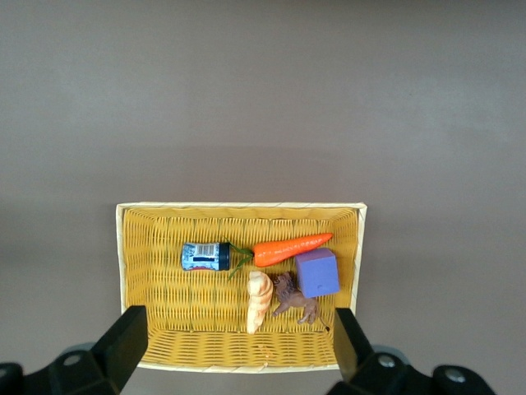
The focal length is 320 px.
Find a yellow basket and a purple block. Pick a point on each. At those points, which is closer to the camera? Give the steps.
Yellow basket: pixel (198, 333), depth ≈ 58.1 cm
Purple block: pixel (316, 267), depth ≈ 51.1 cm
Compare the depths: 51.1 < 58.1
Answer: purple block
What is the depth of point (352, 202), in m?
0.561
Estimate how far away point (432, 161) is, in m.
0.557
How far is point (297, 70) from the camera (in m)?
0.523
